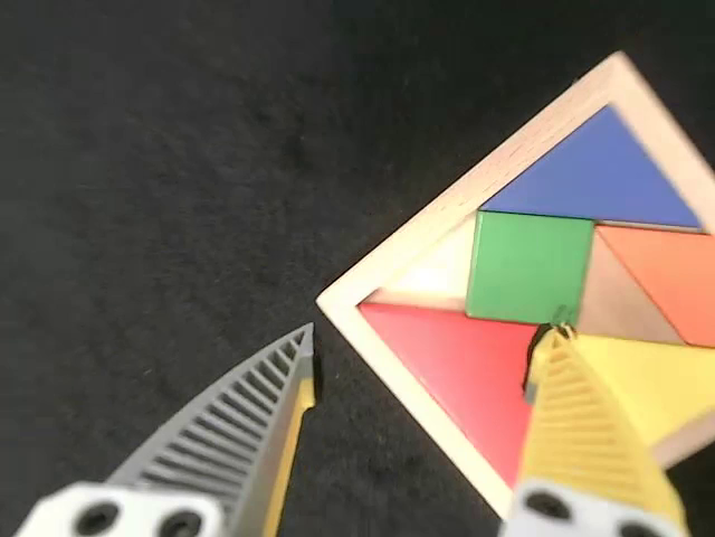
### Quick check: is the green square at [527, 270] narrow enough for fingers that open to 0.081 m?
Yep.

### Horizontally, relative to the blue triangle at [598, 180], is the tray at [419, 235] left or right in the picture?
left

### Tell me: right or left, which way does the yellow triangle at [659, 382] have to move to be centred across the width of the photo?
left

### With the red triangle at [447, 358] as the goal, is the required motion of the yellow triangle at [659, 382] to the left or to the right in the image?
left

### right or left: to end up in the horizontal centre of the frame, which way does the green square at [527, 270] move?
left

